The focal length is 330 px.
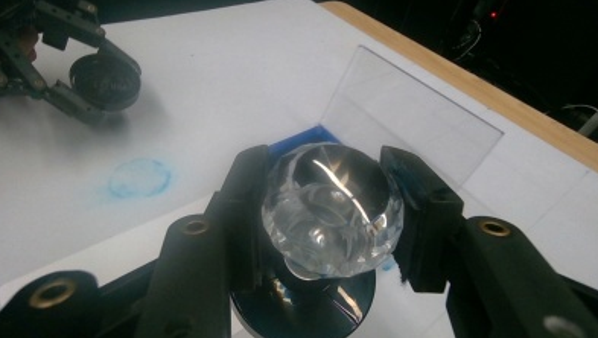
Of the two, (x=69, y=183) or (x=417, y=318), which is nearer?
(x=417, y=318)

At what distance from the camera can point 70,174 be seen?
269 mm

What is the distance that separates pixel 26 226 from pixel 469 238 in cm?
28.3

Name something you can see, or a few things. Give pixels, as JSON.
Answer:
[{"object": "clear faceted knob", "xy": [329, 210]}]

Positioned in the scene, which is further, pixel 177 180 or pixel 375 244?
pixel 177 180

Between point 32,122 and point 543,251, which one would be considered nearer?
point 543,251

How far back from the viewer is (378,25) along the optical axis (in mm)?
596

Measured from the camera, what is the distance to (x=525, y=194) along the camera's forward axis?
311 mm

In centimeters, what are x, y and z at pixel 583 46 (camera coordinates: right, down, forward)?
(121.5, -52.3, 140.0)

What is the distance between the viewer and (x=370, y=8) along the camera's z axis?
1.446m

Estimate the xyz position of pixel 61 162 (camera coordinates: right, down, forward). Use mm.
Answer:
(-200, -6, 276)

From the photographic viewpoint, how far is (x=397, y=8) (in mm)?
1433

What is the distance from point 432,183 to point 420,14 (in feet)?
5.264

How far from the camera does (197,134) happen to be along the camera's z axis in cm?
31.8

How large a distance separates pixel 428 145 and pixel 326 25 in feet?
1.138

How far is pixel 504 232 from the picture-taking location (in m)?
0.069

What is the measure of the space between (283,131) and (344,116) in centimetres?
6.4

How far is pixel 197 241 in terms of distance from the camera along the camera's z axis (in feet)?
0.217
